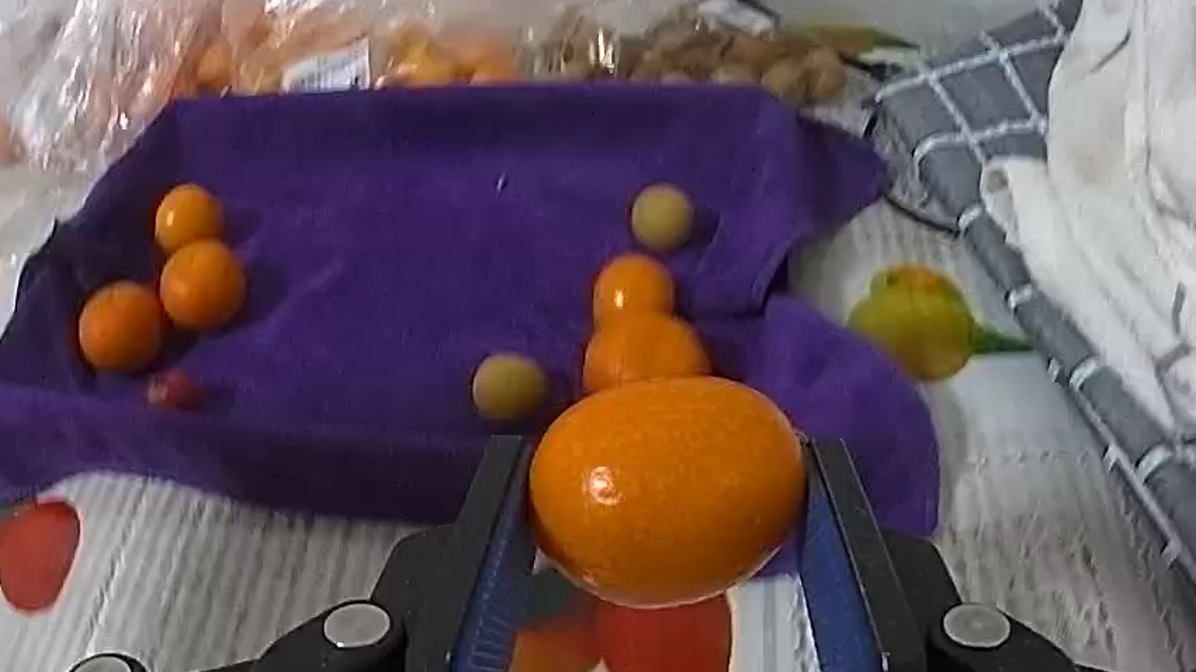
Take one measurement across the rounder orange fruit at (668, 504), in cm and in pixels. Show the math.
Actual span ≈ 3.0 cm
Opposite edges: (657, 380), (678, 605)
Apparent span = √((678 − 657)² + (605 − 380)²) = 226 px
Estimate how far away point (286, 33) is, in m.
0.44
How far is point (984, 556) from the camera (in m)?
0.26
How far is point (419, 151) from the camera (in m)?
0.41
